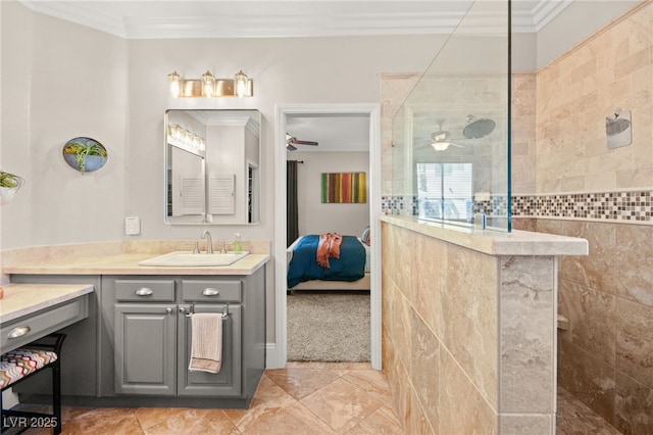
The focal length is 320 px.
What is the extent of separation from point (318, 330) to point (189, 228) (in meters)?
1.59

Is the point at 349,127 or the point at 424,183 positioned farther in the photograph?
the point at 349,127

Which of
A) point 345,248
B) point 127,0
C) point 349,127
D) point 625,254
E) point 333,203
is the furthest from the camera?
point 333,203

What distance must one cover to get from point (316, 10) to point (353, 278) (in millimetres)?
3131

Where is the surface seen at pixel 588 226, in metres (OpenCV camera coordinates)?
(1.60, 0.05, 1.98)

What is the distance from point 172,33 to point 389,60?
168 centimetres

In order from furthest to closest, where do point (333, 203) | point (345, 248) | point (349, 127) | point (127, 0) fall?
point (333, 203) → point (349, 127) → point (345, 248) → point (127, 0)

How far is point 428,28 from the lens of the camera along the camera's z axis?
2.46 meters

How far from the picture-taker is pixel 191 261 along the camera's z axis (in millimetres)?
2252

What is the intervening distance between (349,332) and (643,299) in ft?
7.12

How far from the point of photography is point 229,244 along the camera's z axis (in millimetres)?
2537

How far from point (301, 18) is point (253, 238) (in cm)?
170

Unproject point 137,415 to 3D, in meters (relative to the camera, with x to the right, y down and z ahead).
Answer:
(-1.14, 1.18, 1.94)

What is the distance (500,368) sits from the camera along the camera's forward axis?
2.55 feet

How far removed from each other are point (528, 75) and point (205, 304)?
2855mm

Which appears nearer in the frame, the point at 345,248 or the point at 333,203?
the point at 345,248

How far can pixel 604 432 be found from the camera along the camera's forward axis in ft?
5.88

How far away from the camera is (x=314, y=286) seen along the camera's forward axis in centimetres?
448

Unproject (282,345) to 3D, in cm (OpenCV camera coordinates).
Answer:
(-35, 100, 252)

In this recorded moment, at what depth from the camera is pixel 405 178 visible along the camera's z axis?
7.27 ft

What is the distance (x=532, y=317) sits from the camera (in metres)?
0.77

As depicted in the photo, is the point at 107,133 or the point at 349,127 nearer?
the point at 107,133

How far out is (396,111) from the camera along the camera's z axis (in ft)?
8.12
